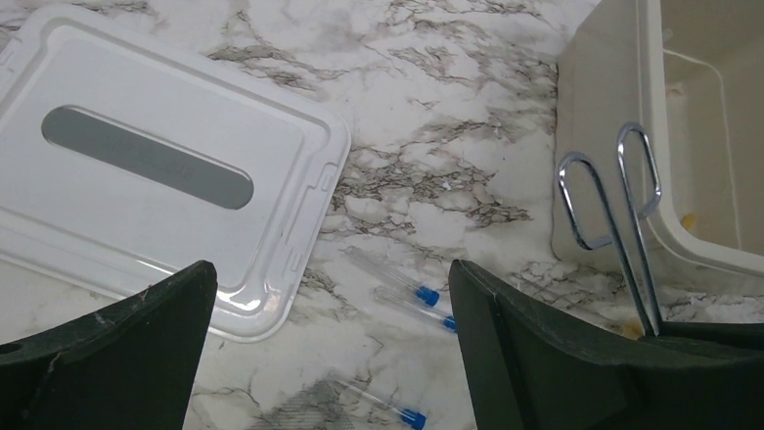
Q1. Would it be wrong to say the gripper is to the right of the white lid in the wrist camera image?
A1. No

Q2. Should the operator aim the camera further right or left to frame the white lid in the middle?
A2. Left

